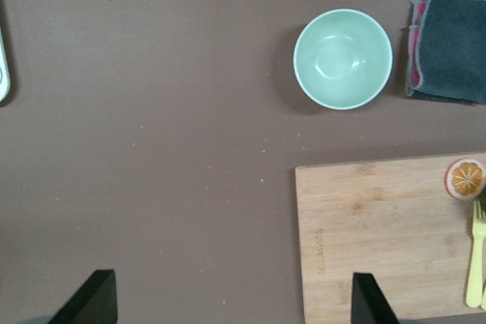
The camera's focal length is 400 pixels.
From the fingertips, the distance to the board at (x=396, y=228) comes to 44.2 cm.
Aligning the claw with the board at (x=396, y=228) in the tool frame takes 19.8 cm to the right and 11.2 cm down.
